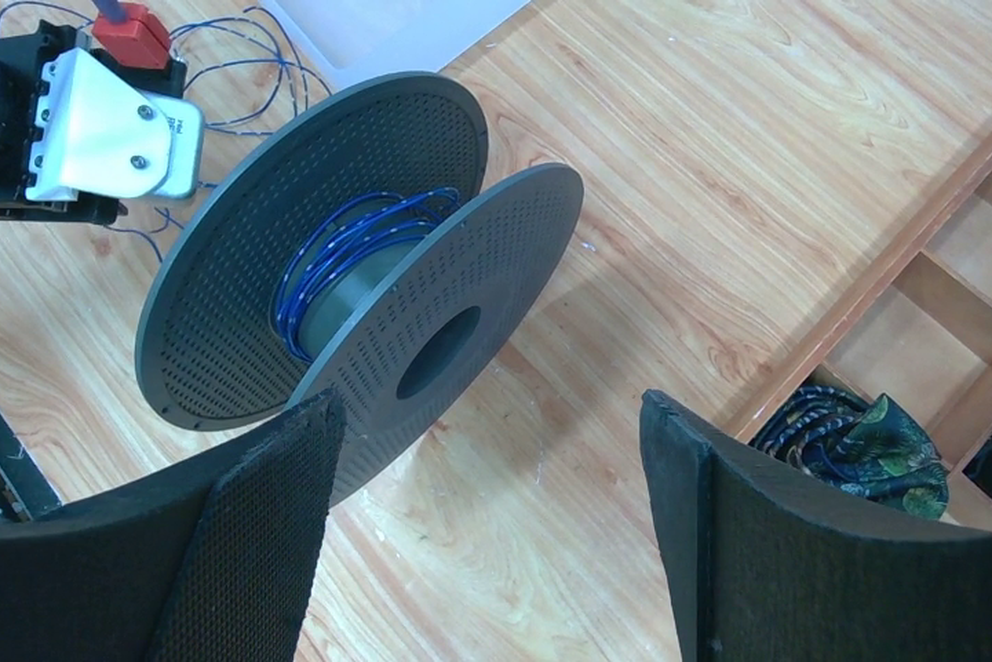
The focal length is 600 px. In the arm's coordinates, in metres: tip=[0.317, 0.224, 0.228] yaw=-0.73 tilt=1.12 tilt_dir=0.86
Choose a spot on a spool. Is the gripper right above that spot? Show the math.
Spool: at (350, 262)
Going straight down, the gripper lands at: (523, 449)
Gap right in the picture ≈ -0.064 m
Gap up in the picture ≈ 0.065 m
Picture right, in the arm's axes = (cos(yaw), sin(yaw)) = (cos(-0.73), sin(-0.73)) = (0.745, -0.667)
Picture up, in the arm's axes = (-sin(yaw), cos(yaw)) = (0.667, 0.745)
Move = gap right * picture right + gap up * picture up = -0.064 * (0.745, -0.667) + 0.065 * (0.667, 0.745) = (-0.004, 0.091) m
New position = tip + move = (0.317, 0.224) + (-0.004, 0.091) = (0.313, 0.315) m
Length of the move = sqrt((-0.004)^2 + 0.091^2) = 0.091 m
Lined up (within 0.02 m)? 0.091 >= 0.02, so no
